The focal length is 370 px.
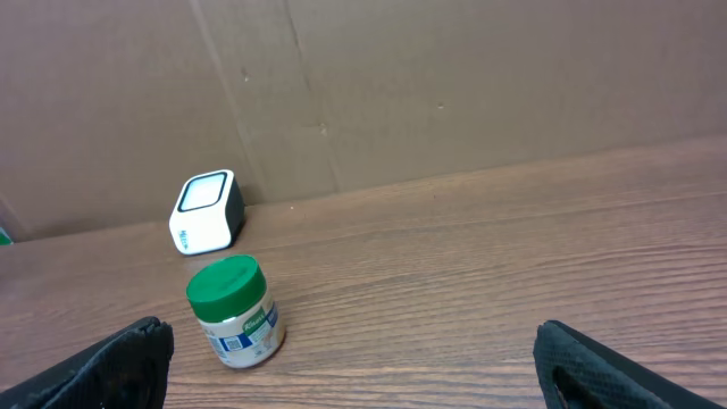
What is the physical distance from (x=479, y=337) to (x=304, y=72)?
45.2 cm

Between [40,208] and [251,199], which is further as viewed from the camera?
[40,208]

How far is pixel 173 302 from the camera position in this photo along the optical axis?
463 mm

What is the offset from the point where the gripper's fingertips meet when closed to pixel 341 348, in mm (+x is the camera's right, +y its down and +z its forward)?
(-17, 97, 240)

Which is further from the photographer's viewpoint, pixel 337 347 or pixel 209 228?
pixel 209 228

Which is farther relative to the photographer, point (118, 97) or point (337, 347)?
point (118, 97)

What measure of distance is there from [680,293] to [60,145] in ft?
3.143

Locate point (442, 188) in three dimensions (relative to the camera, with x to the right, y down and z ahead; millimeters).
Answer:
(128, -23, 577)

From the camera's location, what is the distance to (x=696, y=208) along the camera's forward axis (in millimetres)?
392

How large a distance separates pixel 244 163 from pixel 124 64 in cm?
25.0

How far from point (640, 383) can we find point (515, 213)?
0.432 m

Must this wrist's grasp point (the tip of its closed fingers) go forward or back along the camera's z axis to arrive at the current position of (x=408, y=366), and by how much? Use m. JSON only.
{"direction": "forward", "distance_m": 0.206}

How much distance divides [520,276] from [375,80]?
35.6 centimetres

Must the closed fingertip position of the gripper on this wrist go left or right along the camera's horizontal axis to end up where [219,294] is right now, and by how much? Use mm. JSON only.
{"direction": "left", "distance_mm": 116}

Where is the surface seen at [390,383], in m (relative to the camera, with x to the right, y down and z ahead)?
(0.024, 0.143, 0.290)

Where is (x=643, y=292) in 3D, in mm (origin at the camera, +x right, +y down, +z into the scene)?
(242, 77, 311)

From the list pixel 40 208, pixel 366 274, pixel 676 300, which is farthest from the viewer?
pixel 40 208

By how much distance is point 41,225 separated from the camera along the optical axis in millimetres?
818

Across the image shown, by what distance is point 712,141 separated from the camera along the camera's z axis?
510 millimetres

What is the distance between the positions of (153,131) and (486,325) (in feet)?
2.087

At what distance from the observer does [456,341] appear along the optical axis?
1.022 ft

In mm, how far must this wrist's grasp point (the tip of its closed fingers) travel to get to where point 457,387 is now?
219

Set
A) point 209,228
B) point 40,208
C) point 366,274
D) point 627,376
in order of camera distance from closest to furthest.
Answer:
point 627,376
point 366,274
point 209,228
point 40,208

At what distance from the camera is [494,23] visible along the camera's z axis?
19.92 inches

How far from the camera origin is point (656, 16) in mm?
478

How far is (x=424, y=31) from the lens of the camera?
523mm

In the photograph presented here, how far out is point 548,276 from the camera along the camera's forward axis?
0.353m
